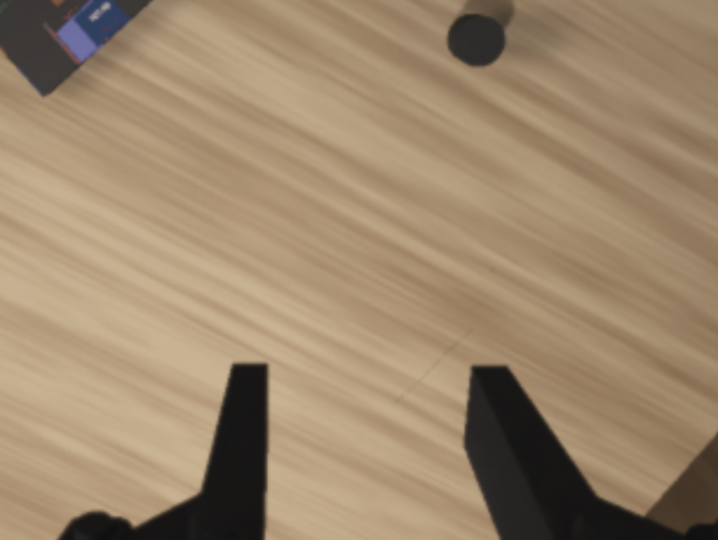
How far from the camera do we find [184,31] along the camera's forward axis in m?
0.294

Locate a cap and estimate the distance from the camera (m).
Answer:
(475, 41), 0.284 m

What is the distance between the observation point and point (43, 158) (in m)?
0.308

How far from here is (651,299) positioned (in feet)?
1.133

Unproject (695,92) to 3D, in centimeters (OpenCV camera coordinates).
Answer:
(12.9, -6.8, 31.5)

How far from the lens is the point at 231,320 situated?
33.8cm

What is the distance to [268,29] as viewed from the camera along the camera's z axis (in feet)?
0.969

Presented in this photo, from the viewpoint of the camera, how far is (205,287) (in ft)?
1.089

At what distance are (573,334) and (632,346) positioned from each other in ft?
0.086

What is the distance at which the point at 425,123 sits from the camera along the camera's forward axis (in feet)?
1.025

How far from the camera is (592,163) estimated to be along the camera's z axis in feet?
1.057

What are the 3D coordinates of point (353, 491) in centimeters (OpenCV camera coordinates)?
(-0.3, 10.5, 37.3)
